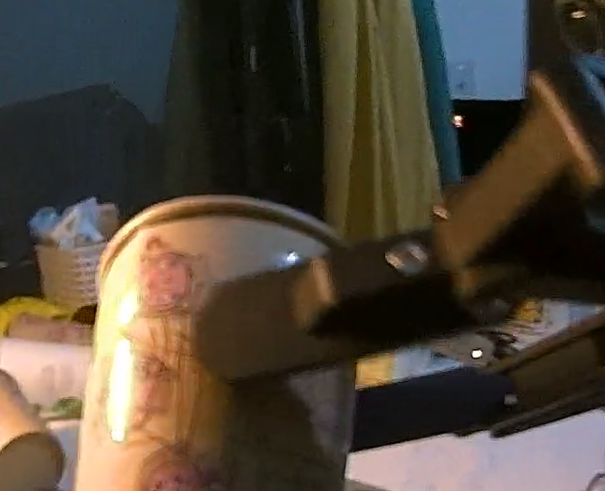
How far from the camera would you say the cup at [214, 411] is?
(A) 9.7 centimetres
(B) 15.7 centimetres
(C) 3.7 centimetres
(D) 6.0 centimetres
(A)

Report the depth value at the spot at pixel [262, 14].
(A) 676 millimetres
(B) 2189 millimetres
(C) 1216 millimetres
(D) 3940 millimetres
(C)

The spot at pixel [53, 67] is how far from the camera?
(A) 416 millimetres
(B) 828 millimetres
(B)

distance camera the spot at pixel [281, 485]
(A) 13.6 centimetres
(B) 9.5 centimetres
(B)

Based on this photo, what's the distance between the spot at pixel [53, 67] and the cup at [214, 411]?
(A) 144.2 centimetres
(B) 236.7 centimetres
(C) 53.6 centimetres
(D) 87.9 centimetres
(D)

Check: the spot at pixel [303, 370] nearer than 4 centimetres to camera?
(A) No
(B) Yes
(A)

